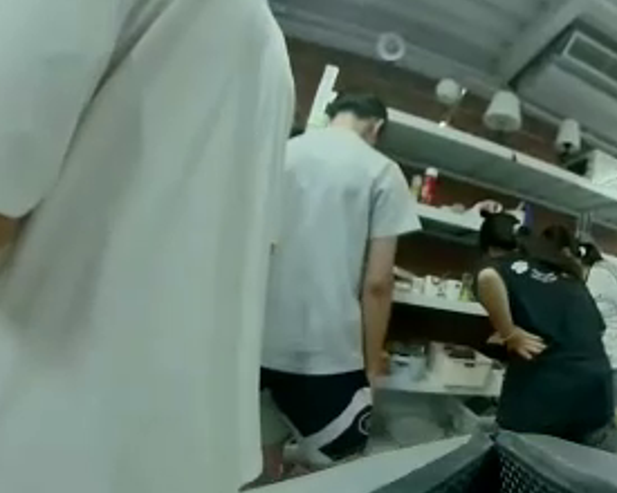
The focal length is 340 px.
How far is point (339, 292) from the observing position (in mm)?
783

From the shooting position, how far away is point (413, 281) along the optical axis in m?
1.562

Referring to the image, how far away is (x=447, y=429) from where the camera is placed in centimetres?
155.9

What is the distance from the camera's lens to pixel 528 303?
2.717 ft

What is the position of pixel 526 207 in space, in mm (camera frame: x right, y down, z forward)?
(1107, -230, 1515)

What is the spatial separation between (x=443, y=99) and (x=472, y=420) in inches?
64.83

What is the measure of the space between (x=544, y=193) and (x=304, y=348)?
1.881m

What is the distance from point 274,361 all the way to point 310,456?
27.5 centimetres

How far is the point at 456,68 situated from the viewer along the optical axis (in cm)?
192.9

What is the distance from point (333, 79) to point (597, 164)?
1535 mm

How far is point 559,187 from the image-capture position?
1544 mm

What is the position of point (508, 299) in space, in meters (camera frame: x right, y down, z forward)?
(0.576, 0.159, 0.874)

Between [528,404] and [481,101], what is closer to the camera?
[528,404]

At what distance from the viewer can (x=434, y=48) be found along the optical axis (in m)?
2.215

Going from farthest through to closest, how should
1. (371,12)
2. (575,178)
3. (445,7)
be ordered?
(371,12), (445,7), (575,178)

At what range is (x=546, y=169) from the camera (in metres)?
1.419

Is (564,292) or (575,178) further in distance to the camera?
(575,178)

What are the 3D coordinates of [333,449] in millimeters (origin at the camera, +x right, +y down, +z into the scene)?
(26, 499, 792)

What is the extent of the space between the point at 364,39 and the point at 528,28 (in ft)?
3.379

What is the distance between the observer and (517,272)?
880mm

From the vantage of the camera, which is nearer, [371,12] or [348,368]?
[348,368]

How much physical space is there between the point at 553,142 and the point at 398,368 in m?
1.984

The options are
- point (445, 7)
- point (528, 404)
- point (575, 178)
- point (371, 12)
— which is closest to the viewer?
point (528, 404)
